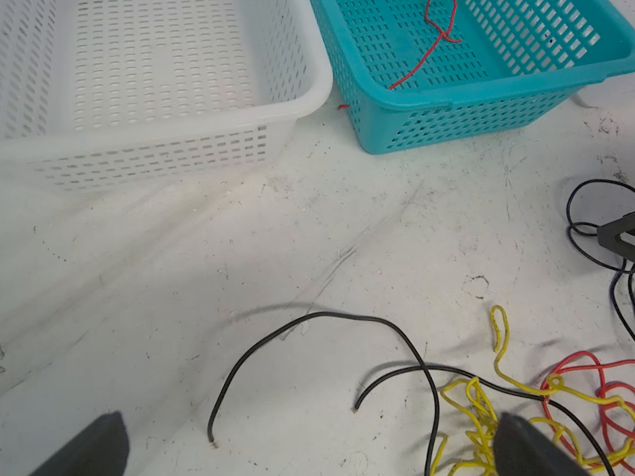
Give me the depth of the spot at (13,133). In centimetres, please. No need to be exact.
Looks like 28 cm.
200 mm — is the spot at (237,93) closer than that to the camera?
No
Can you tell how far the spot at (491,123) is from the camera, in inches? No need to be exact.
Estimated at 14 in.
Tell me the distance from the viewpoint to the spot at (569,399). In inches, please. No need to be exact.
The depth is 11 in.
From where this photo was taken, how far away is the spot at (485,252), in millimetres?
It's roughly 336 mm from the lens.
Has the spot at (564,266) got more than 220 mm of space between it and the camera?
Yes
